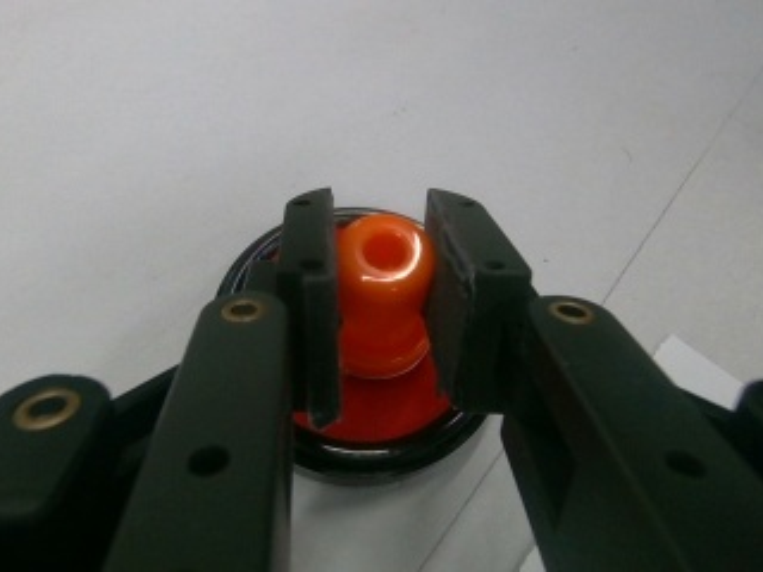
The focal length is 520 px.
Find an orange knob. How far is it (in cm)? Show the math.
Location: (382, 246)
Edge pixels: (385, 215), (385, 377)
Apparent span = 377 - 215 = 162 px
Physical span ≈ 3.2 cm
Depth = focal length · physical span / apparent span = 520 · 3.2 / 162 = 10.3 cm
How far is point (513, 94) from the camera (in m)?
0.184
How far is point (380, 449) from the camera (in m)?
0.105
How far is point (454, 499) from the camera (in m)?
0.112
